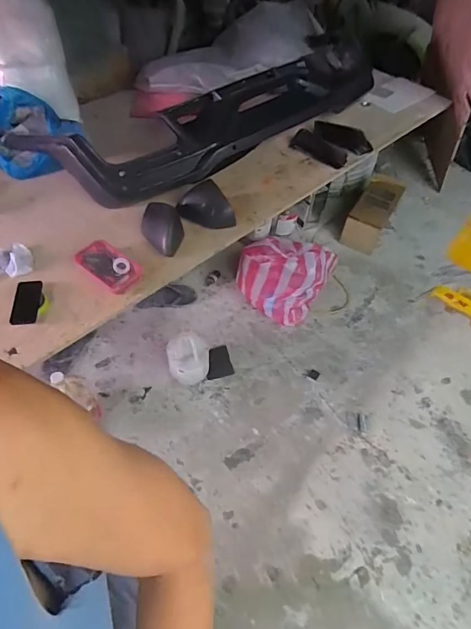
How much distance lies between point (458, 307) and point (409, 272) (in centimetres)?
122.6

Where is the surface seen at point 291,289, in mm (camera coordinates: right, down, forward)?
(228, -103, 1653)

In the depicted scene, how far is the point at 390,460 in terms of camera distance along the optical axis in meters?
1.434

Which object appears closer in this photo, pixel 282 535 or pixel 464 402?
pixel 282 535

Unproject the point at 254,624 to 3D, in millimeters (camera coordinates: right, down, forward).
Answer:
(52, 867, 1139)

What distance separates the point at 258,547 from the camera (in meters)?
1.259

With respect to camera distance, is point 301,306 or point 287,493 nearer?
point 287,493

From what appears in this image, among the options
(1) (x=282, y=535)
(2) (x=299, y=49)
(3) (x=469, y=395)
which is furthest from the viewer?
(2) (x=299, y=49)

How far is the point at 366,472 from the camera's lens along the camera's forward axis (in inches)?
55.33

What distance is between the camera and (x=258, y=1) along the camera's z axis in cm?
221.4

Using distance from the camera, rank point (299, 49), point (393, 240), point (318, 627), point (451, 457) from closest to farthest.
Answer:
point (318, 627) < point (451, 457) < point (299, 49) < point (393, 240)

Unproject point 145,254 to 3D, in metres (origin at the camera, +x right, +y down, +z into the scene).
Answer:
(-0.307, -0.203, 1.391)

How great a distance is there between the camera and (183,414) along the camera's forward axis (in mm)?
1507

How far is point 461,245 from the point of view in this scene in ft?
2.573

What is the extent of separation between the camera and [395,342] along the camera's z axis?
5.578 ft

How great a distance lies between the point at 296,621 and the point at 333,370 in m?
0.824

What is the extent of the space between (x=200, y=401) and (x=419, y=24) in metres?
2.337

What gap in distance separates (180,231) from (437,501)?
125.4 centimetres

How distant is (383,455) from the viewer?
56.69 inches

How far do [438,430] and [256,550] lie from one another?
0.779 meters

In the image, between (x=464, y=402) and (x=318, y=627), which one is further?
(x=464, y=402)

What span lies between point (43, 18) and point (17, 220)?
67.5 centimetres

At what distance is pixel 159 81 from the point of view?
1.769m
